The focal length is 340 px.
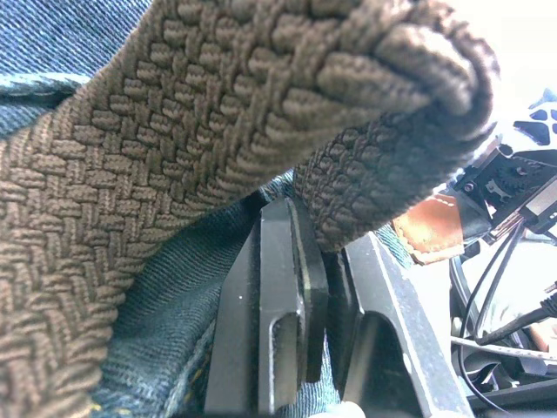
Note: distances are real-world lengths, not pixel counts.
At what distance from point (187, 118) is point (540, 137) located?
0.188 m

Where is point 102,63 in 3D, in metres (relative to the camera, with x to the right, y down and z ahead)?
(-0.043, -0.036, 0.083)

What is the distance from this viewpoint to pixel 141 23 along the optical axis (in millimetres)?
59

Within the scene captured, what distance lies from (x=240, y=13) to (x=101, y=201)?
0.140 ft

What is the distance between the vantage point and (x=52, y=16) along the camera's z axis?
0.077 m

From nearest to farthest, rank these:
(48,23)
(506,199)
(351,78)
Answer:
(351,78) < (48,23) < (506,199)

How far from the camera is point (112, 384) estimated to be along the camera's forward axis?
2.47 inches

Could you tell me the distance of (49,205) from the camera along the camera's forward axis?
63 millimetres

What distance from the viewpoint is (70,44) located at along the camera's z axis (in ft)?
0.259

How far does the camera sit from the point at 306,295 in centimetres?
6.3

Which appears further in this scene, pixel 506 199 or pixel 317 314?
pixel 506 199

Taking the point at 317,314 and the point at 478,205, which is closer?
the point at 317,314

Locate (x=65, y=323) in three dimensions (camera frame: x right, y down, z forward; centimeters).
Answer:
(-3.7, 2.0, 6.0)

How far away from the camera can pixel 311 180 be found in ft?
0.256

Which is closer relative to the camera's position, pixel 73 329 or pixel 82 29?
pixel 73 329

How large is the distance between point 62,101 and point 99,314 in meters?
0.045

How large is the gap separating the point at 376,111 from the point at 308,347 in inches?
1.79

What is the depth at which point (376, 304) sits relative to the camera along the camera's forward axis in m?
0.060

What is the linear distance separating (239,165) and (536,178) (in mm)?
178

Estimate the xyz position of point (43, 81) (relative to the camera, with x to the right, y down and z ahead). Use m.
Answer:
(-0.048, -0.026, 0.070)

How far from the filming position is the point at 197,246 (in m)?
0.092

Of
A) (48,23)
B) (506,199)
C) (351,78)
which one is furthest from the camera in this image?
(506,199)

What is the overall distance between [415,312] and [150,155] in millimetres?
58
